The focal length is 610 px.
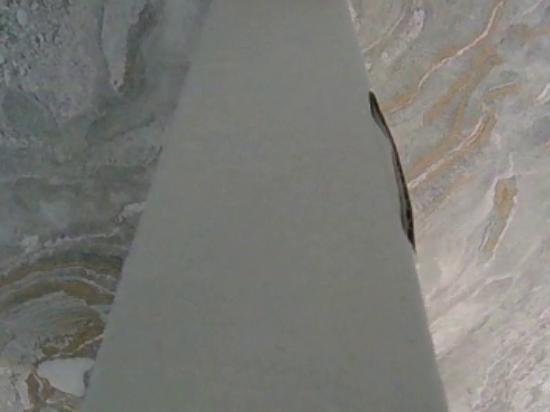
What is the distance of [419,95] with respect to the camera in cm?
14.3

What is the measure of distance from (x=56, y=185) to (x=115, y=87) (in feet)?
0.111

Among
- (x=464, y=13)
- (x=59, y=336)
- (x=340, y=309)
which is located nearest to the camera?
(x=340, y=309)

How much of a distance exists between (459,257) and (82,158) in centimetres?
10.5

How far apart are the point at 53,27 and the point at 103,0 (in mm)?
13

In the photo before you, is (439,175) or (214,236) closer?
(214,236)

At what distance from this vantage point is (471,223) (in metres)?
0.163

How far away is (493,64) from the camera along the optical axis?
0.138m

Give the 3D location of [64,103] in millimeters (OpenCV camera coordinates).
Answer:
(-50, -24, 148)

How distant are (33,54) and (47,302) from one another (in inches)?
3.11

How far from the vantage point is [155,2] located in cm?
13.4

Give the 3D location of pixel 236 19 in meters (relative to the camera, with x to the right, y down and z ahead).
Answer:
(-0.007, -0.035, 0.116)

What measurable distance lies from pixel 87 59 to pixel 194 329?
0.098 meters

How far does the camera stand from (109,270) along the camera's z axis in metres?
0.177

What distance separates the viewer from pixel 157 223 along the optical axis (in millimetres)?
72

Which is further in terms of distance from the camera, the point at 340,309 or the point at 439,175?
the point at 439,175

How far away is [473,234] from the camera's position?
165mm

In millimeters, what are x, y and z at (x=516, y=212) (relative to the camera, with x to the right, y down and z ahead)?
(65, 2, 161)

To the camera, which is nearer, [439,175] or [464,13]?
[464,13]

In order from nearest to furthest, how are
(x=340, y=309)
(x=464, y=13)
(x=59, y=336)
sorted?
(x=340, y=309) → (x=464, y=13) → (x=59, y=336)

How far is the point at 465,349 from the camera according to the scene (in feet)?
0.628

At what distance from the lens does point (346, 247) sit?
0.072m
